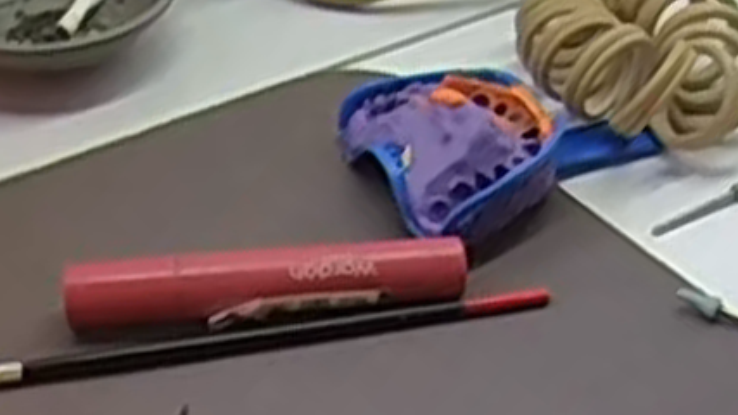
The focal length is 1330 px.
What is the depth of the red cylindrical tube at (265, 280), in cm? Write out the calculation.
Opposite edges: (62, 301), (468, 262)
Actual size ~ 11.0 cm
Size in pixels = sqrt((468 - 62)**2 + (301 - 262)**2) = 408 px
Distance from the camera = focal length * actual size / size in pixels = 1330 * 11.0 / 408 = 35.9 cm
